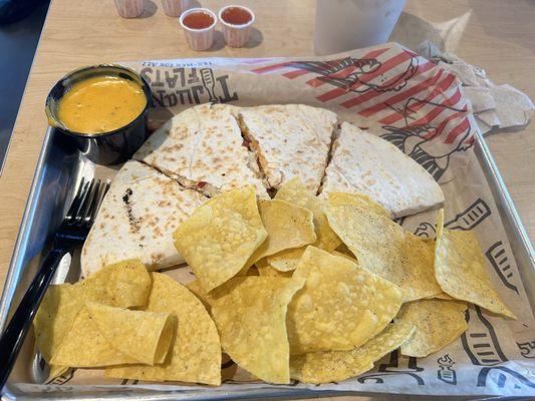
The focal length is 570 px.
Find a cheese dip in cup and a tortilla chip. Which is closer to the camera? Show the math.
Cheese dip in cup: at (100, 111), depth ≈ 40.9 cm
Tortilla chip: at (348, 358), depth ≈ 33.3 cm
Comparison: 33.3 < 40.9
Closer: tortilla chip
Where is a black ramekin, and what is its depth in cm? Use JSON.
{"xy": [102, 140], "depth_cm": 39.6}
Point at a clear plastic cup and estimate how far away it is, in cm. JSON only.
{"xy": [199, 34], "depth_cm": 49.6}
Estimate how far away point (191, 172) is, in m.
0.413
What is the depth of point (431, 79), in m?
0.461
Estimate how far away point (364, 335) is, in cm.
32.9
